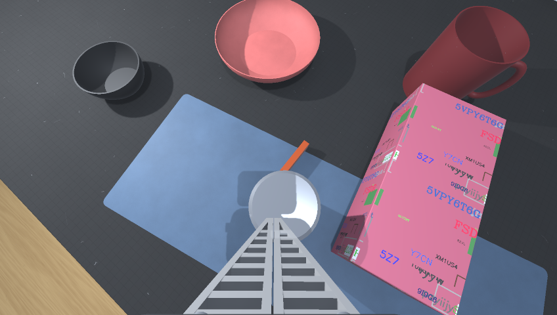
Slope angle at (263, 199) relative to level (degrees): 0
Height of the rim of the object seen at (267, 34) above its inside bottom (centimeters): 3.8
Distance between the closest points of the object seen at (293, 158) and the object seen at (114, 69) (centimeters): 26.7
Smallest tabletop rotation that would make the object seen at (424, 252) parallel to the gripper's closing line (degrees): 61
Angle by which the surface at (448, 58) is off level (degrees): 90
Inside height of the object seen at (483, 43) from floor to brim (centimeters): 11.4
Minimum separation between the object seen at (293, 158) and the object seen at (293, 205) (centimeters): 1.1
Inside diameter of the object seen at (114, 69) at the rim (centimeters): 9.6
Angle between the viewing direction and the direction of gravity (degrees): 17
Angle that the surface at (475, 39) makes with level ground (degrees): 90
